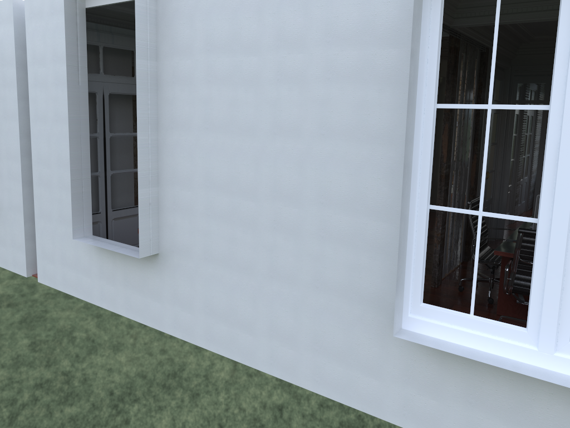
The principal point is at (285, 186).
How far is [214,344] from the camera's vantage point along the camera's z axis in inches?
155

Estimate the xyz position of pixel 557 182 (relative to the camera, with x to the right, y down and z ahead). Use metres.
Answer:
(1.28, -0.02, 2.31)

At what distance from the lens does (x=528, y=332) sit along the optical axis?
8.09 feet

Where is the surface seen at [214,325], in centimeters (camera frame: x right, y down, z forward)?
(-56, 110, 392)

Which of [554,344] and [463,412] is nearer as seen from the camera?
[554,344]

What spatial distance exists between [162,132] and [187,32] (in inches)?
32.5

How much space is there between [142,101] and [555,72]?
9.45 feet

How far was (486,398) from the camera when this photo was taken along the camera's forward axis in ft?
8.99

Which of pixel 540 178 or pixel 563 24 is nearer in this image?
pixel 563 24

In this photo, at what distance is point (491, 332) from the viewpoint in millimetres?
2568

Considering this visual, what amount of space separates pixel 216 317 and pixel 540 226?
2.48m

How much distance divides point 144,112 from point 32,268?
113 inches

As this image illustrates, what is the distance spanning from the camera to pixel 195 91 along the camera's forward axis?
377cm

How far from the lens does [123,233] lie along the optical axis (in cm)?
589

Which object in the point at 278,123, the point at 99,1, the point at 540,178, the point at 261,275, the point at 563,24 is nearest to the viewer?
the point at 563,24

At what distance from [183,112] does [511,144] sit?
568 cm

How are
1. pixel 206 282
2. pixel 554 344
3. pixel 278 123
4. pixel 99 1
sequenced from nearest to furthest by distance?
pixel 554 344, pixel 278 123, pixel 206 282, pixel 99 1

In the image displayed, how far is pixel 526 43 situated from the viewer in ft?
23.1

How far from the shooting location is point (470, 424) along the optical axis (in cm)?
281

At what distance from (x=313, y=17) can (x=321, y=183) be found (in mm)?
1053

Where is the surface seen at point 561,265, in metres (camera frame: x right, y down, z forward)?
(1.31, 0.37, 2.34)

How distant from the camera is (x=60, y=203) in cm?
500

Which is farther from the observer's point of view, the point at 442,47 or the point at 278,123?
the point at 442,47
